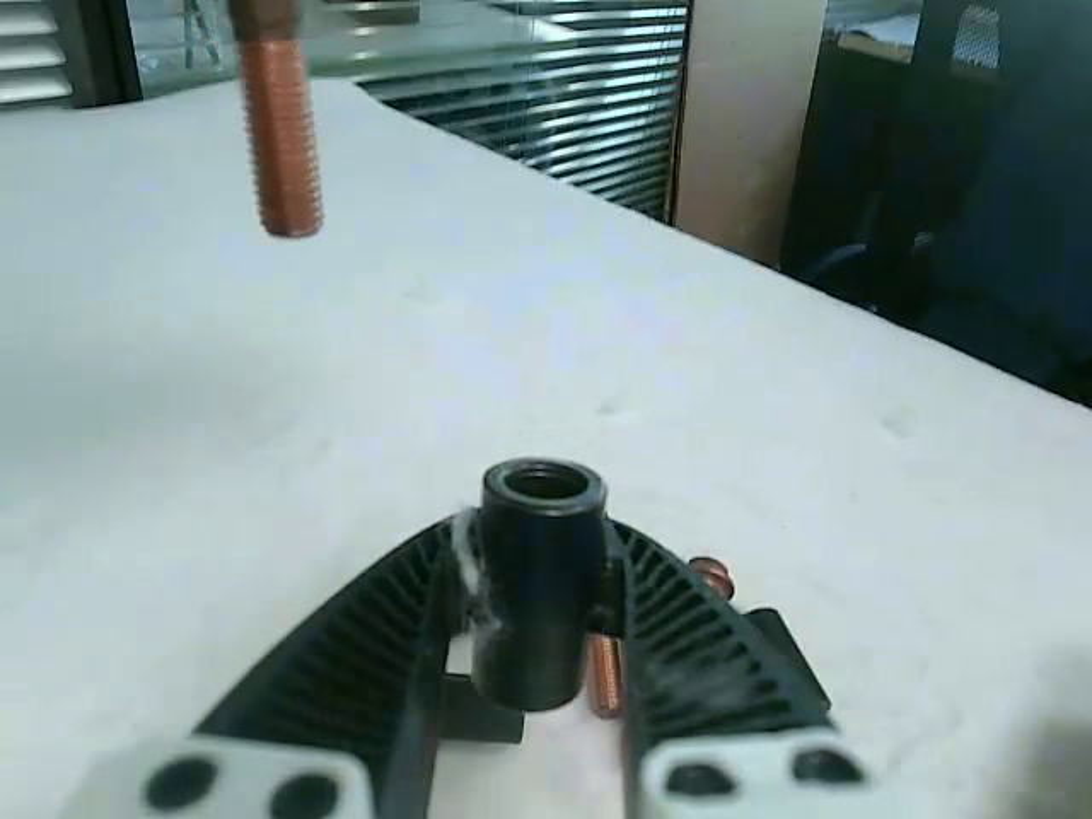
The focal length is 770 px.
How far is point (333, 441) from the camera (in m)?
0.313
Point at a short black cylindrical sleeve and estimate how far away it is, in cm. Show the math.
Position in the image: (545, 574)
Opposite edges: (533, 711), (546, 460)
Size in pixels = sqrt((546 - 533)^2 + (711 - 460)^2) = 251 px
Actual size ≈ 4.1 cm
Depth = focal length * actual size / size in pixels = 770 * 4.1 / 251 = 12.6 cm
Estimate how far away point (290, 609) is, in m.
0.250
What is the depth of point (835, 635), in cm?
27.5
